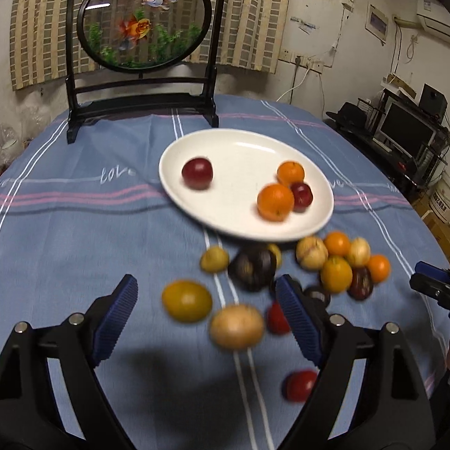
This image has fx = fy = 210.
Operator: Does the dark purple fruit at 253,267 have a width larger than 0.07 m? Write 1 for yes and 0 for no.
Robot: 0
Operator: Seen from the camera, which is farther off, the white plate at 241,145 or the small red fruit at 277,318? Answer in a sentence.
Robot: Between the small red fruit at 277,318 and the white plate at 241,145, the one that lies farther from the camera is the white plate.
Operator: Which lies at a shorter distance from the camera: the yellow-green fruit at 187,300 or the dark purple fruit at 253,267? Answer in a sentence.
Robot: Comparing how far the yellow-green fruit at 187,300 and the dark purple fruit at 253,267 are from the camera, the nearer is the yellow-green fruit.
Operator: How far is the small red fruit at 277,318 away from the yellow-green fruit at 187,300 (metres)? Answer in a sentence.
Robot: A straight line from the small red fruit at 277,318 to the yellow-green fruit at 187,300 would be 0.077 m long.
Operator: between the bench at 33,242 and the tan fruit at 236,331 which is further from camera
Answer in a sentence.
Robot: For the bench at 33,242 versus the tan fruit at 236,331, the deeper object is the bench.
